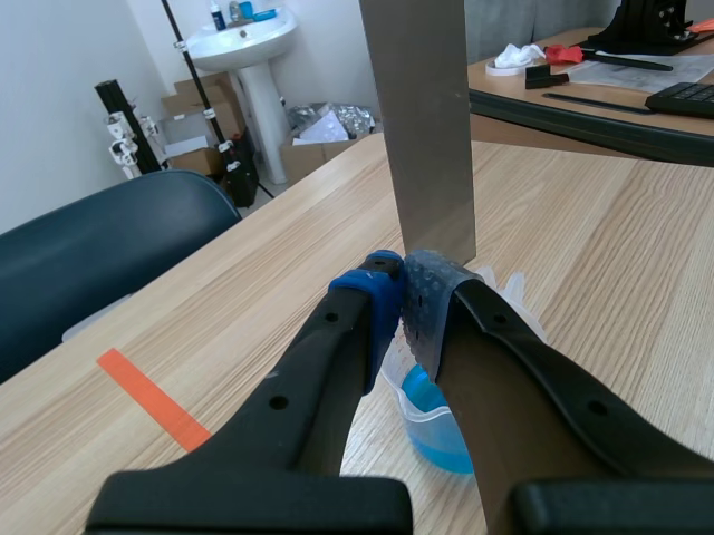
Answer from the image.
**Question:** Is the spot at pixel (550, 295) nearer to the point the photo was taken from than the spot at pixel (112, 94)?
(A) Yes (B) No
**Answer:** A

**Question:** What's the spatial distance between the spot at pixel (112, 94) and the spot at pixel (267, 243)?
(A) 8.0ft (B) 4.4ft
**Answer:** B

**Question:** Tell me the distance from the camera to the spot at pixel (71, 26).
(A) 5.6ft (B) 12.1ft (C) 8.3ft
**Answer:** A

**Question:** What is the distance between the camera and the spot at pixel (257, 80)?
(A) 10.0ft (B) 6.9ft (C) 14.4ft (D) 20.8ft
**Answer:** B

